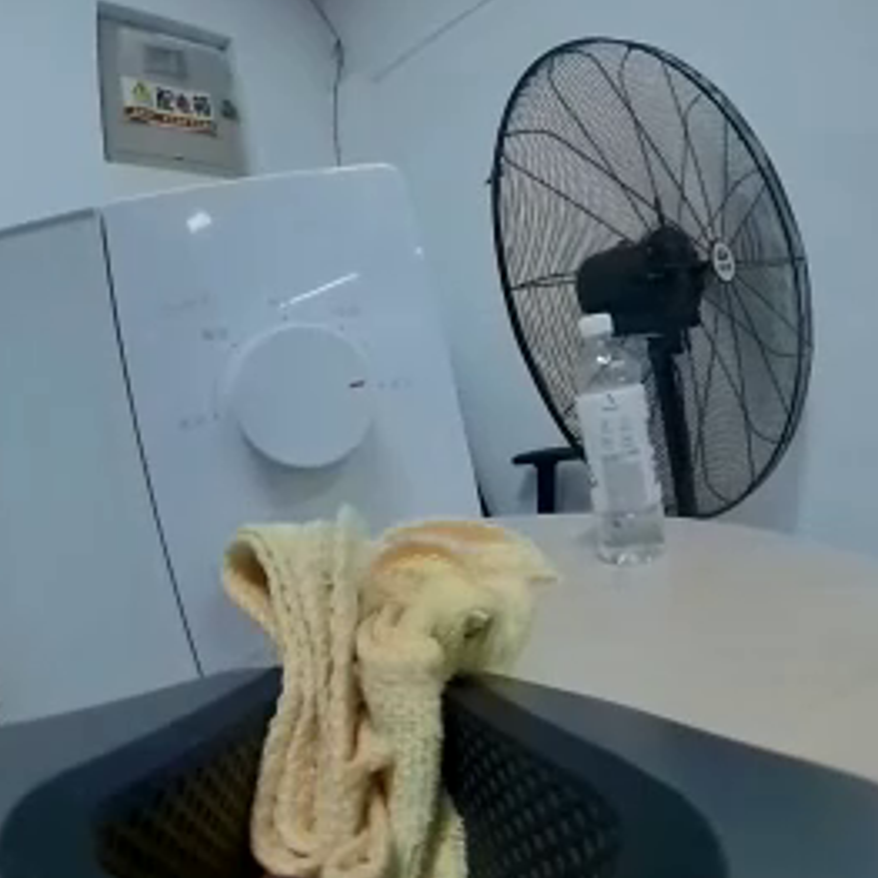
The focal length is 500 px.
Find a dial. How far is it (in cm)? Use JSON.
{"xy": [298, 398], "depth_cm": 12.8}
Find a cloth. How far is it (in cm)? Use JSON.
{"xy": [365, 726], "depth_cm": 8.2}
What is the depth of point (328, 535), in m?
0.099
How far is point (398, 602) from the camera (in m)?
0.092
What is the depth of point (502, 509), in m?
1.517
